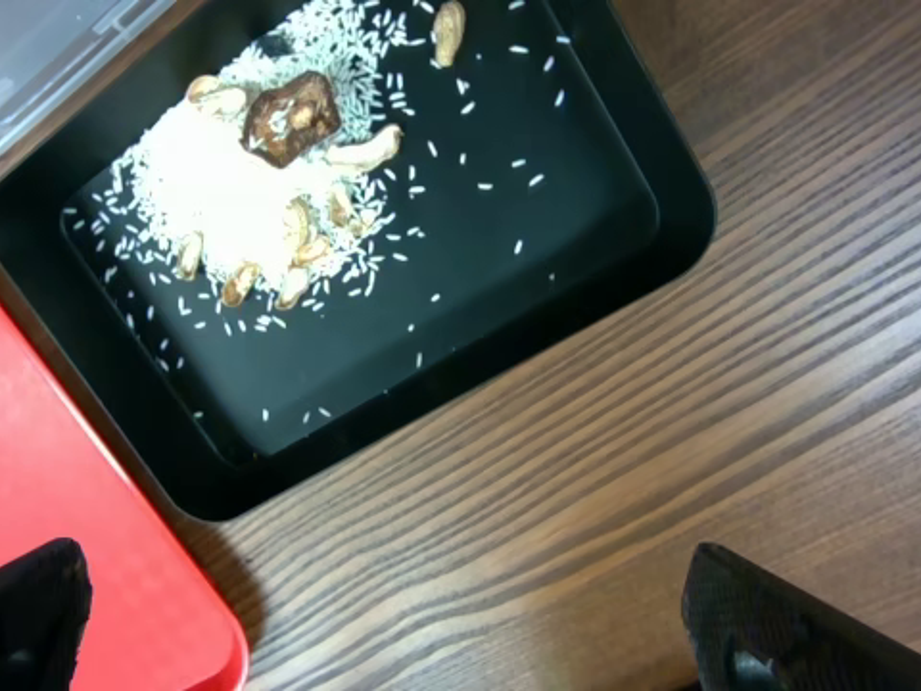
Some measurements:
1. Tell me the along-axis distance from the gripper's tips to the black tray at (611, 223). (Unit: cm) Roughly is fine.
20 centimetres.
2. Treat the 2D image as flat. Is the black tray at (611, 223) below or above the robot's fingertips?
Above.
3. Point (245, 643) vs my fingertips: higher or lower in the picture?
Lower.
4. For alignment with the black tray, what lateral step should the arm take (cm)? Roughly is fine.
Right 10 centimetres.
